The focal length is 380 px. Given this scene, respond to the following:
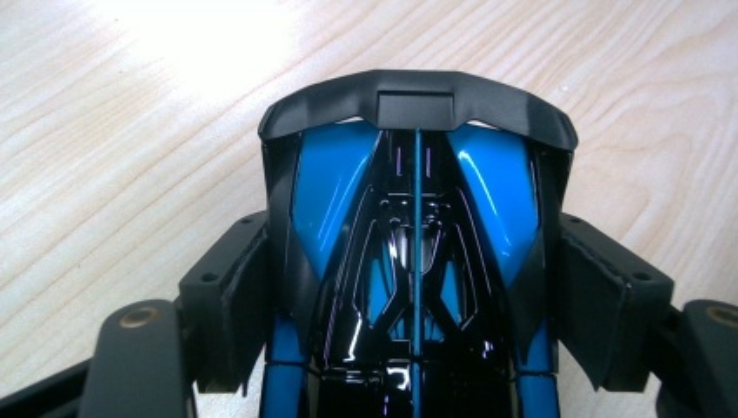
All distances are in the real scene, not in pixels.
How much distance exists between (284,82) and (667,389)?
15.1cm

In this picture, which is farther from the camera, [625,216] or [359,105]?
[625,216]

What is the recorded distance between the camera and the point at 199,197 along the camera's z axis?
0.14 meters

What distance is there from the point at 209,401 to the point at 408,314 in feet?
0.20

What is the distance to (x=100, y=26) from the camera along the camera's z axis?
172mm

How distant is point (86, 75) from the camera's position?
0.527 ft

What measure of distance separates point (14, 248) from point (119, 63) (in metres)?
0.09

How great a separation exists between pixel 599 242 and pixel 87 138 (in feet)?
0.58

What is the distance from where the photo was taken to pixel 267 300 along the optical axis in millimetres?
82

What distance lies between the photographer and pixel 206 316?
0.209ft

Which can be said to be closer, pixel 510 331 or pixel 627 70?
pixel 510 331

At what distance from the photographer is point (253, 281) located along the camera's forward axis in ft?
0.24

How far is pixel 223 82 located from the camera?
0.517 feet

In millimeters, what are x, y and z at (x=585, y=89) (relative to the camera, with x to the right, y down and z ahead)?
(87, -48, 151)

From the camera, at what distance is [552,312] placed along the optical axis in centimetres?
7.9

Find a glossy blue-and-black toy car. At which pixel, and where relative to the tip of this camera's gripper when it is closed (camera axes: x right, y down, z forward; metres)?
(416,253), offset (0.000, 0.002, -0.035)

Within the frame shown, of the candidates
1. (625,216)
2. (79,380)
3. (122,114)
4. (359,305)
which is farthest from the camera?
(122,114)

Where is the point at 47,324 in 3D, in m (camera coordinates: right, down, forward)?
(-0.103, 0.037, 0.120)
